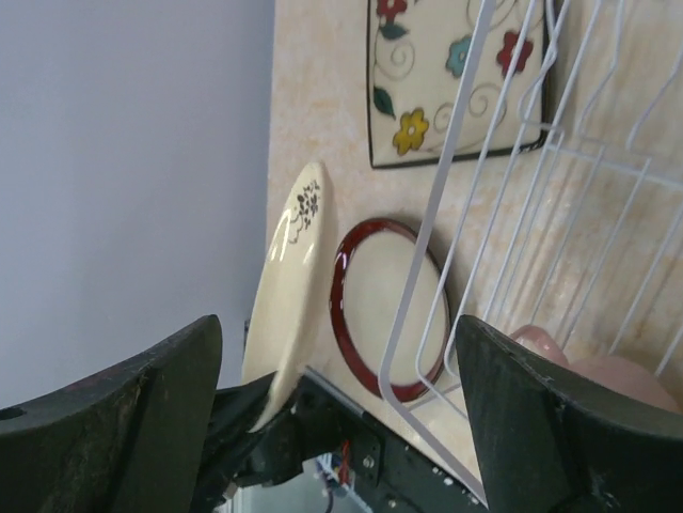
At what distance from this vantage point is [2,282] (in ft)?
2.097

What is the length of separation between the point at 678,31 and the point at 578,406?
0.319 m

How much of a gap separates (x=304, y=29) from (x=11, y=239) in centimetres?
49.6

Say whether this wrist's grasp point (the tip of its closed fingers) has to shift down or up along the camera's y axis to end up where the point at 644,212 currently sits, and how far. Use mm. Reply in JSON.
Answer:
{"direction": "up", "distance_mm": 52}

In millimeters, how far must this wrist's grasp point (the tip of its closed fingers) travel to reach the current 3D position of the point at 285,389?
91

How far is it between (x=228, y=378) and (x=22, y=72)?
57.6cm

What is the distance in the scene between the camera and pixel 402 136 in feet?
1.562

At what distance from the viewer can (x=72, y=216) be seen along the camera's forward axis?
669 mm

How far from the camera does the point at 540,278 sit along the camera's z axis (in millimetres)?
374

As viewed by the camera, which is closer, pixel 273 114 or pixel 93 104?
pixel 93 104

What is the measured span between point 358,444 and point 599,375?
0.378m

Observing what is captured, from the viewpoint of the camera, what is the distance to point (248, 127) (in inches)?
31.02

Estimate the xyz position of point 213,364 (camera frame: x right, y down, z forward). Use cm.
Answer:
(-3.8, 3.2, 13.7)

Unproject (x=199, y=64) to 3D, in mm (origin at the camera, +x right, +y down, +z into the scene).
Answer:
(-222, -299, 723)

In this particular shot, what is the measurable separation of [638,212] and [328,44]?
0.439 meters

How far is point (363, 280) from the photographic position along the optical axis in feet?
1.792

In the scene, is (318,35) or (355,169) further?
(318,35)

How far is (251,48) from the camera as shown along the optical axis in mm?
763

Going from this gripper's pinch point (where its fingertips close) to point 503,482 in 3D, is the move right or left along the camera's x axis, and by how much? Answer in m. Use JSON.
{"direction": "right", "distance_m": 0.038}

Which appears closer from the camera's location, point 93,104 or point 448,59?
point 448,59

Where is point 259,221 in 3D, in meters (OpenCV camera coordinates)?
(-0.146, -0.062, 0.837)

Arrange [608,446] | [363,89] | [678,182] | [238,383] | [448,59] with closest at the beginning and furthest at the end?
[608,446]
[678,182]
[448,59]
[363,89]
[238,383]

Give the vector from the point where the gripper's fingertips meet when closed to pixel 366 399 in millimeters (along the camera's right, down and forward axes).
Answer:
(32, 157, 429)

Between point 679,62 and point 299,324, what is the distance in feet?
0.951

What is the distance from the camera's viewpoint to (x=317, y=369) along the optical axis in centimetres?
67.2

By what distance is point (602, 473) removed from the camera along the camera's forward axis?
63 mm

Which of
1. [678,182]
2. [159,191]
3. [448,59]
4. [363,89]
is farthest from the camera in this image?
[159,191]
